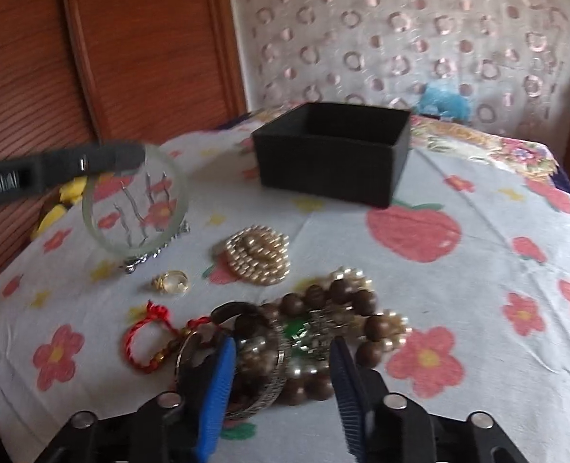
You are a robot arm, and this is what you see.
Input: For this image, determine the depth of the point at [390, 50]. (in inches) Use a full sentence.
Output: The distance from the camera to the point at [390, 50] is 65.6 in.
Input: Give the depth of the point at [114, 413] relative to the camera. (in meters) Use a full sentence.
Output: From the lens, the point at [114, 413] is about 0.122 m away.
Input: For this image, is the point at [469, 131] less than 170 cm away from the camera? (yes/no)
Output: Yes
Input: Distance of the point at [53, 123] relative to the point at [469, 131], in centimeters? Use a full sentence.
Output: The actual distance between the point at [469, 131] and the point at [53, 123] is close to 160.6 cm.
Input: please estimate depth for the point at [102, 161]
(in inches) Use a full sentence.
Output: The distance from the camera to the point at [102, 161] is 5.1 in.
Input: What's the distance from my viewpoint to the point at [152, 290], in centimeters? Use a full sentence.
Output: The point at [152, 290] lies at roughly 19.6 cm from the camera.
